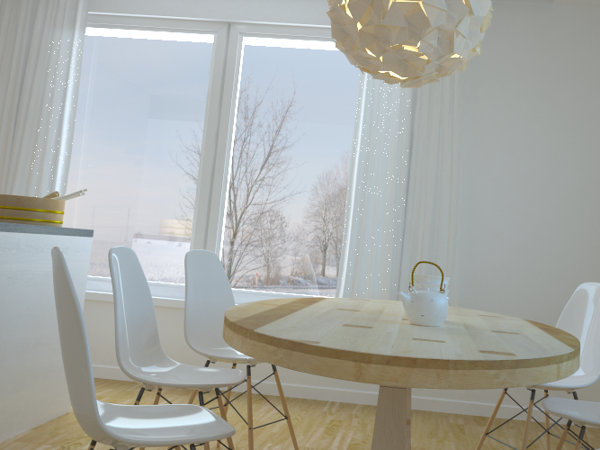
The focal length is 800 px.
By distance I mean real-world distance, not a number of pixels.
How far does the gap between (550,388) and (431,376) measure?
5.65ft

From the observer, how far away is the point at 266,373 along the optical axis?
17.4 feet

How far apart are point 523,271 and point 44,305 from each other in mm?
2869

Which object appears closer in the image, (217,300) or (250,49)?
(217,300)

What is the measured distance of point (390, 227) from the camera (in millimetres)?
5108

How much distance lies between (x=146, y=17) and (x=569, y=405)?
13.1 ft

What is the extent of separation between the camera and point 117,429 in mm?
2171

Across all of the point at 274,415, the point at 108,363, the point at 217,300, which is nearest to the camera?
the point at 217,300

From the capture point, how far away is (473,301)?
5.13 meters

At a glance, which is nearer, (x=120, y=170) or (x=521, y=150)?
(x=521, y=150)

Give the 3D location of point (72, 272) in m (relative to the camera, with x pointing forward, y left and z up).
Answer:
(4.25, 1.16, -0.23)

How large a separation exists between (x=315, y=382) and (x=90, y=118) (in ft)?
7.83

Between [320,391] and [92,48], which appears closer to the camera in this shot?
[320,391]

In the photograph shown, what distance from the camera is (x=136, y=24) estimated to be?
18.4 feet

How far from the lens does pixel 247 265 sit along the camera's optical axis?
5.46 metres

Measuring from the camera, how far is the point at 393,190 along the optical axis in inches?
202

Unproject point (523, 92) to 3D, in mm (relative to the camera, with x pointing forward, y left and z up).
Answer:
(5131, -1477, 872)

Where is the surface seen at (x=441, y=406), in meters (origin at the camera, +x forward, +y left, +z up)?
(5.13, -0.89, -1.13)

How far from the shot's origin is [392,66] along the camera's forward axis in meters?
2.85

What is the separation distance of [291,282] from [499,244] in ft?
4.59

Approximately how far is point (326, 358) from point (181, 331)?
363cm

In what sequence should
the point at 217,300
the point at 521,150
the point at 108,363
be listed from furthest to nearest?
the point at 108,363 > the point at 521,150 > the point at 217,300

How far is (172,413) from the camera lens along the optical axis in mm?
2335
